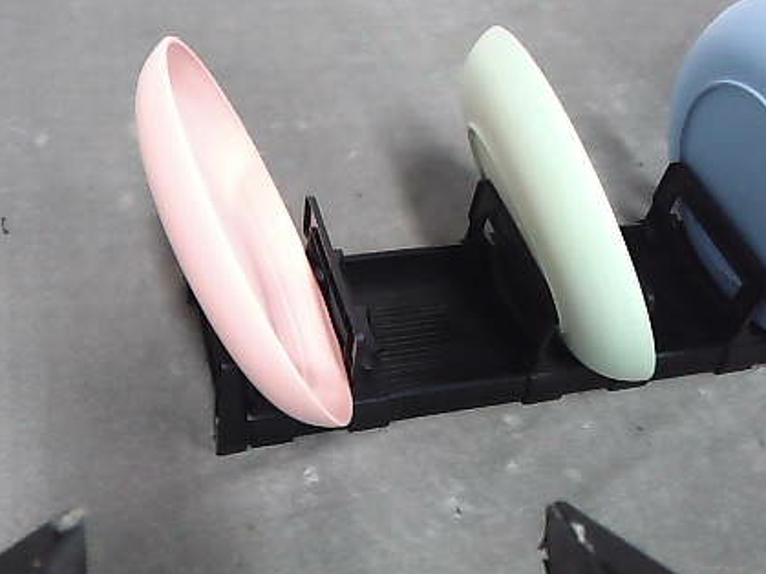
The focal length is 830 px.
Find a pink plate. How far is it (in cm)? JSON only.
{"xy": [253, 322], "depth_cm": 31.2}
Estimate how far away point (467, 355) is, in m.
0.487
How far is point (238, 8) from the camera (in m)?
0.705
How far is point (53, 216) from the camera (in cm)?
53.3
